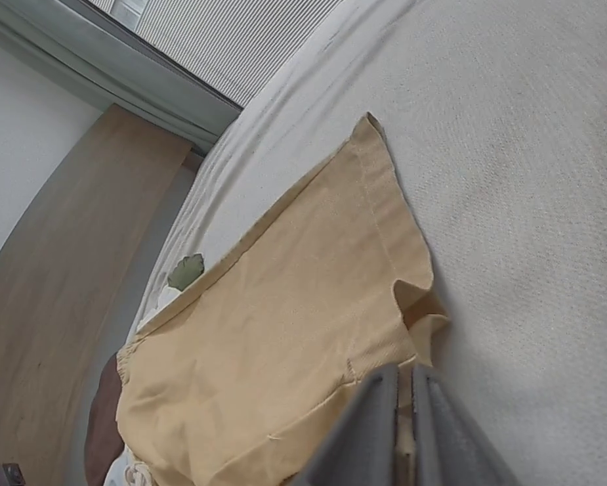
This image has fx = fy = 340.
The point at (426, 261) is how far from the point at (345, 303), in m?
0.047 metres
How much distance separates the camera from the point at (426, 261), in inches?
5.5 inches
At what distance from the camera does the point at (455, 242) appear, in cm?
13.6 centimetres
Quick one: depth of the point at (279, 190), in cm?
38.4 centimetres
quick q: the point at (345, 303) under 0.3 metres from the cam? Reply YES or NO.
YES
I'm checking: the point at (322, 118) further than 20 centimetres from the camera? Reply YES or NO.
YES
